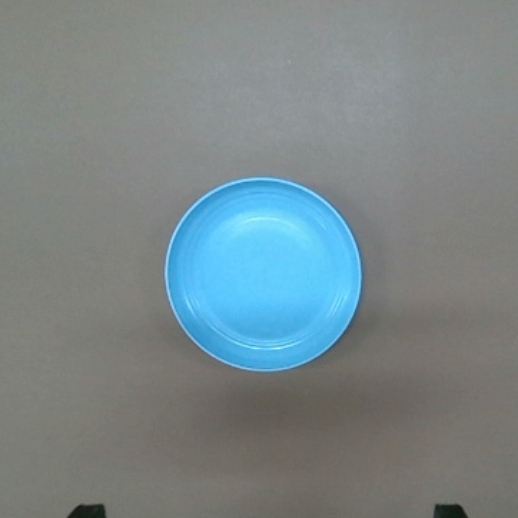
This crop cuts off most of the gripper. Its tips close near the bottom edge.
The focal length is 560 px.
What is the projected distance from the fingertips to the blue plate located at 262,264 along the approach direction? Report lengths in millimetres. 412mm
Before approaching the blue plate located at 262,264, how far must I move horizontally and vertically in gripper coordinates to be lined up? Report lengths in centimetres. left 3.5cm / up 7.0cm
